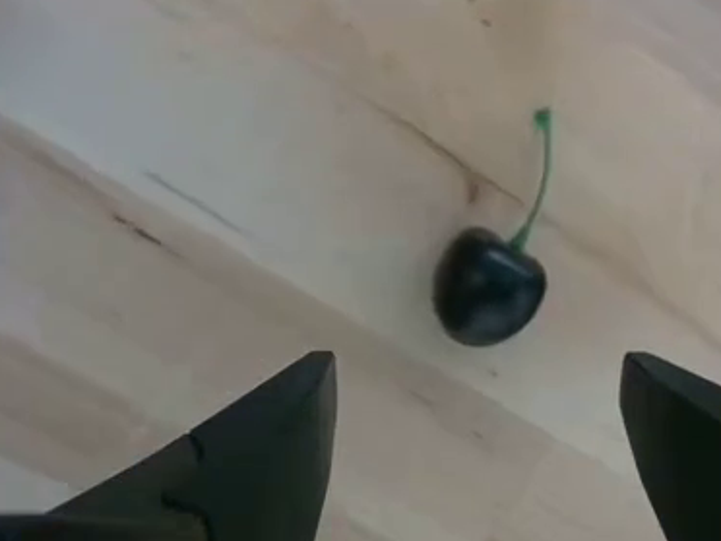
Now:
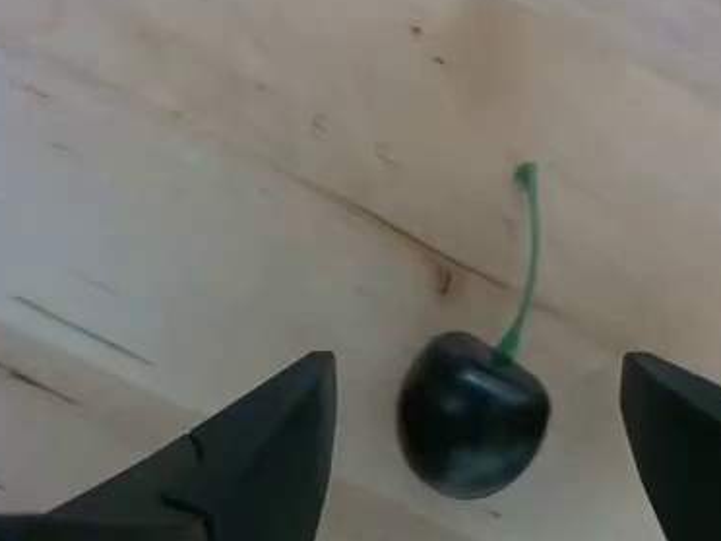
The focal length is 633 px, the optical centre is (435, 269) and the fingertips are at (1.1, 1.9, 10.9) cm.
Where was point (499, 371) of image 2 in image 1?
[513, 253]
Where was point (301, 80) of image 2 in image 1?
[380, 26]
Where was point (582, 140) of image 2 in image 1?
[586, 95]
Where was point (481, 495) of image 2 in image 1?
[489, 343]
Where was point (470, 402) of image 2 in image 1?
[488, 275]
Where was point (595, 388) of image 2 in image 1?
[578, 284]
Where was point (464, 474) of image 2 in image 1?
[478, 326]
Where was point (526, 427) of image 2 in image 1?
[528, 295]
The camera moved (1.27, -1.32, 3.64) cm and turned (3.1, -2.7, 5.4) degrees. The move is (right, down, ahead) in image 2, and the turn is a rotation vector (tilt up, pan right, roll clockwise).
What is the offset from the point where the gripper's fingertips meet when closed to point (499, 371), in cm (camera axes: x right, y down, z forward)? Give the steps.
Match in image 1: (513, 253)
Lens distortion: small
Without the rotation = (513, 253) rotated by (-3.1, 2.7, -5.4) degrees = (543, 278)
Shift in y = 278 − 371 = -93 px
Pixels from centre = 278 − 269 = 9 px
Depth = (focal length × move down − pixels from centre × move ahead) ÷ shift = (633 × (-1.32) − 9 × 3.64) ÷ (-93) = (-835.56 − 32.76) ÷ (-93) = -868.32 ÷ (-93) = 9.3 cm
Right of the camera = (x − centre x) × depth ÷ focal length = (499 − 435) × 9.3 ÷ 633 = 0.9 cm
Down from the camera = (y − centre y) × depth ÷ focal length = (371 − 269) × 9.3 ÷ 633 = 1.5 cm
From the fingertips = (right, down, depth) − fingertips = (0.9, 1.5, 9.3) − (1.1, 1.9, 10.9) = (-0.2, -0.4, -1.6) cm
Would the fingertips close on that exact spot? yes
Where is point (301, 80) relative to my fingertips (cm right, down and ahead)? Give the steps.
Match in image 1: (380, 26)
Lens distortion: small
Without the rotation = (380, 26) rotated by (-3.1, 2.7, -5.4) degrees = (390, 70)
Shift in x = 390 − 301 = 89 px
Pixels from centre = 390 − 435 = -45 px
Depth = (focal length × move right − pixels from centre × move ahead) ÷ shift = (633 × 1.27 − (-45) × 3.64) ÷ 89 = (803.91 − (-163.8)) ÷ 89 = 967.71 ÷ 89 = 10.9 cm
Right of the camera = (x − centre x) × depth ÷ focal length = (301 − 435) × 10.9 ÷ 633 = -2.3 cm
Down from the camera = (y − centre y) × depth ÷ focal length = (80 − 269) × 10.9 ÷ 633 = -3.3 cm
From the fingertips = (right, down, depth) − fingertips = (-2.3, -3.3, 10.9) − (1.1, 1.9, 10.9) = (-3.4, -5.2, 0.0) cm
Would the fingertips close on that exact spot? no
